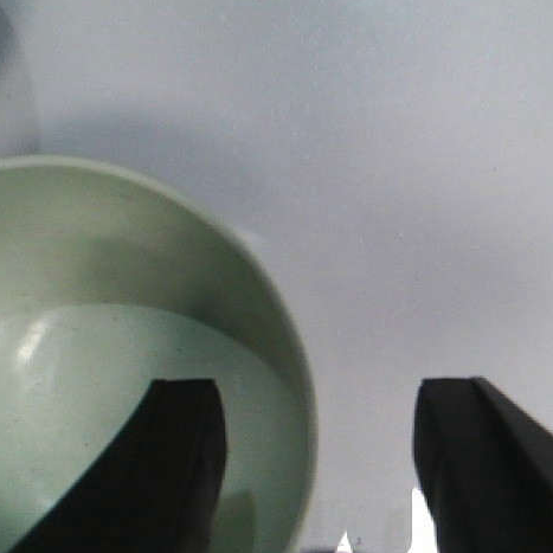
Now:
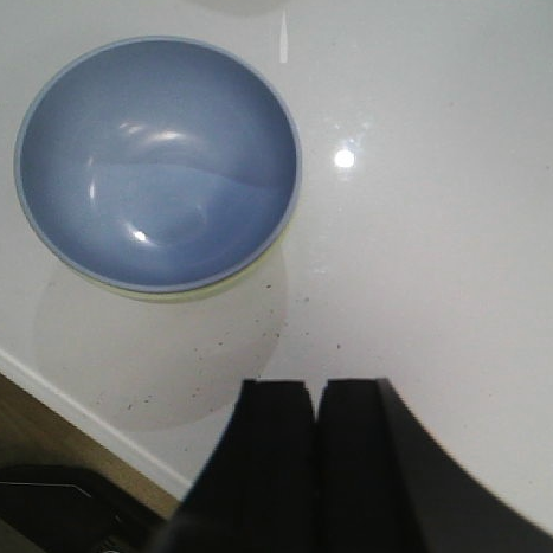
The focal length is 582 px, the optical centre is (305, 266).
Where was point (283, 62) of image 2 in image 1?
[259, 33]
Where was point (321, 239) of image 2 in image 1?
[371, 423]
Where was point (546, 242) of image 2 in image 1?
out of view
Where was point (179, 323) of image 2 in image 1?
out of view
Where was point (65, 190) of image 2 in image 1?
out of view
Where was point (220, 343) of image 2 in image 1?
out of view
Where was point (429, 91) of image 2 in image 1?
out of view
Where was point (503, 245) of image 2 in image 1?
out of view
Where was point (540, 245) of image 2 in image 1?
out of view
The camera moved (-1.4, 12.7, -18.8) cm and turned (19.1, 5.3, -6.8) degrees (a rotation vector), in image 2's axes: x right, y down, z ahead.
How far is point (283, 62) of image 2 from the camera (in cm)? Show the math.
Same point in image 1: (259, 33)
Lens distortion: small
With the camera's turn undone = (259, 33) rotated by (-19.1, -5.3, 6.8) degrees = (224, 230)
Shift in y = 230 - 62 = 168 px
Pixels from centre = 230 - 266 = -36 px
Depth = (focal length * move down - pixels from centre * move ahead) / shift = (582 * 12.7 - (-36) * (-18.8)) / 168 = (7391.4 - 676.8) / 168 = 6714.6 / 168 = 40.0 cm
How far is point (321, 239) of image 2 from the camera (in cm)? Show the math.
Same point in image 1: (371, 423)
Lens distortion: small
With the camera's turn undone = (371, 423) rotated by (-19.1, -5.3, 6.8) degrees = (288, 665)
Shift in y = 665 - 239 = 426 px
Pixels from centre = 665 - 266 = 399 px
Depth = (focal length * move down - pixels from centre * move ahead) / shift = (582 * 12.7 - 399 * (-18.8)) / 426 = (7391.4 - (-7501.2)) / 426 = 14892.6 / 426 = 35.0 cm
